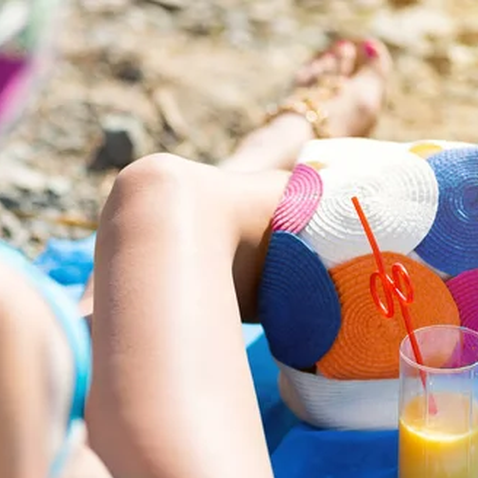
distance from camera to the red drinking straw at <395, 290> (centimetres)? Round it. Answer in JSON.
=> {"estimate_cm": 138}
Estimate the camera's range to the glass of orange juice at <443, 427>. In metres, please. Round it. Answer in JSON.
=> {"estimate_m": 1.38}
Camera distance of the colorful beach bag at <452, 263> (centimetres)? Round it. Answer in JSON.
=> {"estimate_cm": 143}
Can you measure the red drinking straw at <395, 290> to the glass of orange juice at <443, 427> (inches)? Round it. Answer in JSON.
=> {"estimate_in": 4}
